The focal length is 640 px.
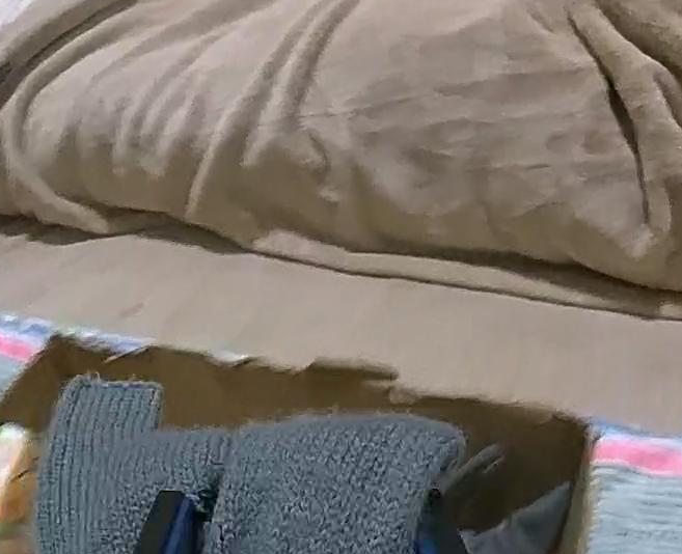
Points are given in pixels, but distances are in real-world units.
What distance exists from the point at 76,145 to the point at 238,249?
0.169 meters

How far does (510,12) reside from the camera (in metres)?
0.384

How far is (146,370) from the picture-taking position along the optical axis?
0.283 metres

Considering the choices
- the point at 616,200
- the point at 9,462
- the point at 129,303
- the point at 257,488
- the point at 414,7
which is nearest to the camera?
the point at 257,488

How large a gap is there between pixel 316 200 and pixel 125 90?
0.187m

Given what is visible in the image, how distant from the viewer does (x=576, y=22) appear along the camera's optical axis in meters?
0.378

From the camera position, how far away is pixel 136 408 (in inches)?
5.88

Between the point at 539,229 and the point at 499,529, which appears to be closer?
the point at 499,529

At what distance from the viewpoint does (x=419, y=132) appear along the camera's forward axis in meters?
0.398

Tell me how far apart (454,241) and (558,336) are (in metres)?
0.095

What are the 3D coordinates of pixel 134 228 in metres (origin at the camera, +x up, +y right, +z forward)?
(0.045, -0.183, 0.550)

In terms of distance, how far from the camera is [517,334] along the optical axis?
1.262 ft

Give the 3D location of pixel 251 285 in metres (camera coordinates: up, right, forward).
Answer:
(-0.006, -0.065, 0.461)

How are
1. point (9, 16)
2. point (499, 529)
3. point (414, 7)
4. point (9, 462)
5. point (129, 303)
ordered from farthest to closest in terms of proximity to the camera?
point (9, 16)
point (129, 303)
point (414, 7)
point (9, 462)
point (499, 529)

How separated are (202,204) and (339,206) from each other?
114mm

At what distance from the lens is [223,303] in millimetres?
450

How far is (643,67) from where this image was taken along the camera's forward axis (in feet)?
1.117

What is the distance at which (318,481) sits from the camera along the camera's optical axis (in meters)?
0.115

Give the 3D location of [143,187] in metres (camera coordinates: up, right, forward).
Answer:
(0.076, -0.160, 0.504)

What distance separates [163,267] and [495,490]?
35.1cm

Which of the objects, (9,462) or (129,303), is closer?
(9,462)

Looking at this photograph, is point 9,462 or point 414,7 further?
point 414,7

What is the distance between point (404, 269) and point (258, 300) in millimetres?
104
